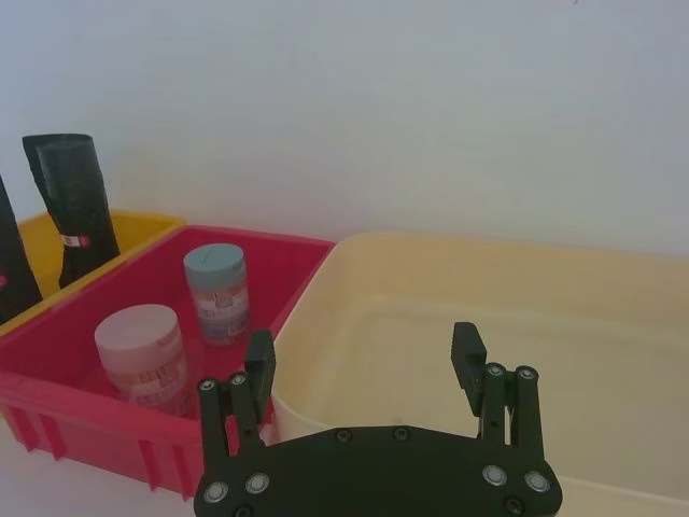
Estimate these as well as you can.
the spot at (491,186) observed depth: 38 centimeters
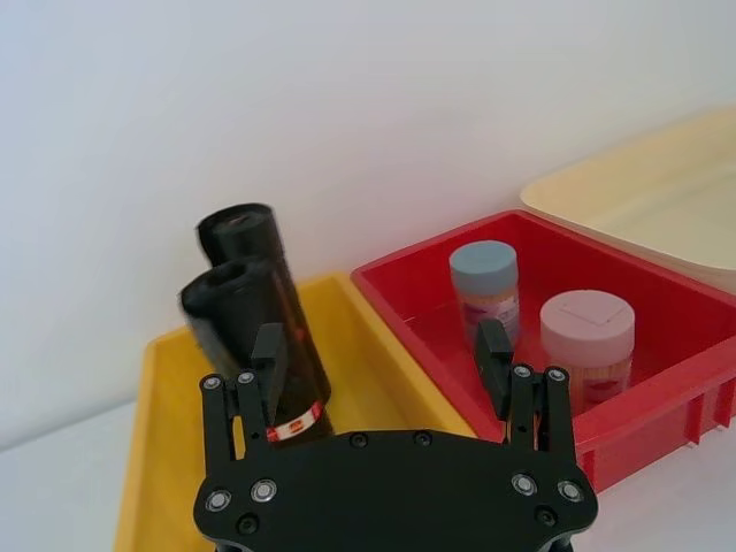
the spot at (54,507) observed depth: 34 centimeters
